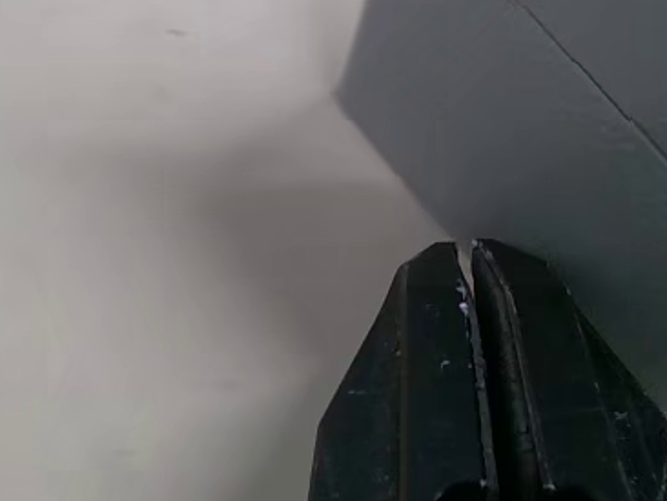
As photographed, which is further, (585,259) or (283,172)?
(283,172)

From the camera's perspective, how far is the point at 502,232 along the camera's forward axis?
93 mm

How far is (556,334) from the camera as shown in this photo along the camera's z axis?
0.070 metres

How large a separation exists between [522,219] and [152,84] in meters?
0.056

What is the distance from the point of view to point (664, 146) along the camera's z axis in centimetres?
6.5

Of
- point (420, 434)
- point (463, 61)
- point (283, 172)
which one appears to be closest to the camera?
point (420, 434)

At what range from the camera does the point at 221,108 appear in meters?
0.105

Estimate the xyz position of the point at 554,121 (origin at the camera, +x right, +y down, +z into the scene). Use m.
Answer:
(0.024, -0.014, 0.074)

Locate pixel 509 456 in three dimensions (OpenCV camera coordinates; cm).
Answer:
(1.6, 1.8, 6.3)

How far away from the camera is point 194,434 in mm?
86

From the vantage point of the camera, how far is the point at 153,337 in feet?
0.298

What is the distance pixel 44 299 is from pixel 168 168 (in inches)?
0.92

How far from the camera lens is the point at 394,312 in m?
0.076

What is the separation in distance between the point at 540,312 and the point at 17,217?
0.212 ft

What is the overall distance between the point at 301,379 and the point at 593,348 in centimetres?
3.7

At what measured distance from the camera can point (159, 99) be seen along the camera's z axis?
103 millimetres

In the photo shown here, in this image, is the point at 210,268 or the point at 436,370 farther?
the point at 210,268

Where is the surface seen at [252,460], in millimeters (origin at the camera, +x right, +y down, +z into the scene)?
(-9, 24, 86)

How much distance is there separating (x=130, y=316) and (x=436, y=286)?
0.127 ft

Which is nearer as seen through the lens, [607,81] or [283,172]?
[607,81]

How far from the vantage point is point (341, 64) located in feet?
0.372

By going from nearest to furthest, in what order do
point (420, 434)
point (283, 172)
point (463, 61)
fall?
point (420, 434)
point (463, 61)
point (283, 172)

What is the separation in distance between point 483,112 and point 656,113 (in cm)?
2.3
